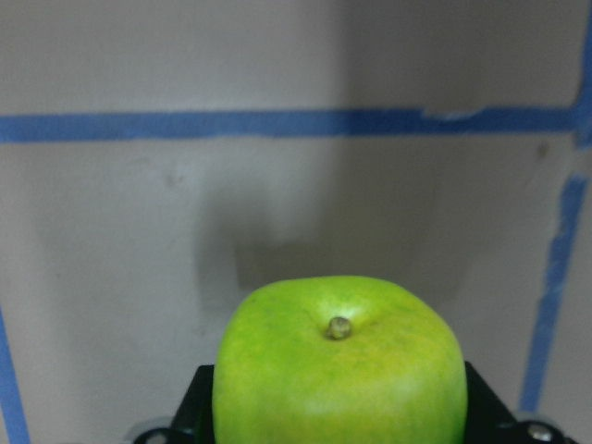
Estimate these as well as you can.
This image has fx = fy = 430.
[INFO] the point at [128, 294] depth beyond the point at [252, 382]: 5.3 cm
[INFO] point-to-point distance the point at [107, 229]–the point at [128, 294]: 2.8 cm
[INFO] the point at [108, 239] depth: 16.5 cm
[INFO] depth to the point at [107, 229]: 16.4 cm
